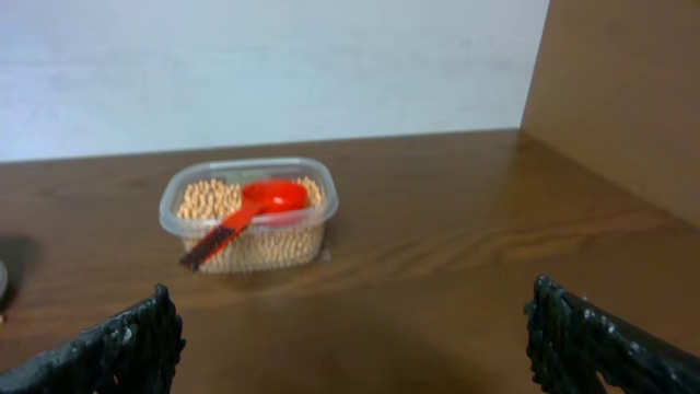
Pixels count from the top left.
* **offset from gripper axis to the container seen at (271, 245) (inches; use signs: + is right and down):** (-2.7, 4.1)
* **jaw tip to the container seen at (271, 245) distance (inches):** 9.3
